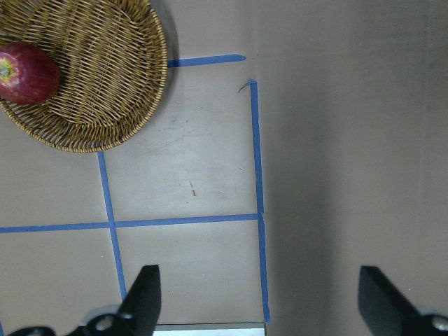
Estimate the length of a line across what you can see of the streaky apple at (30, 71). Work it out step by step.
Actual span ≈ 7.5 cm
Endpoints: (30, 43), (30, 103)
Apparent span = 103 − 43 = 60 px
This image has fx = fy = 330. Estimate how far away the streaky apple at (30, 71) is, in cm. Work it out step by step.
Distance = focal length × actual span ÷ apparent span = 330 × 7.5 ÷ 60 = 41.2 cm
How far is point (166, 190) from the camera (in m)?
0.510
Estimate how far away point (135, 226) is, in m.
0.529
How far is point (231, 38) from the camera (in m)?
0.449
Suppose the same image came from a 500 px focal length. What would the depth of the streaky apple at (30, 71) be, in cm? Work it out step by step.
Distance = focal length × actual span ÷ apparent span = 500 × 7.5 ÷ 60 = 62.5 cm
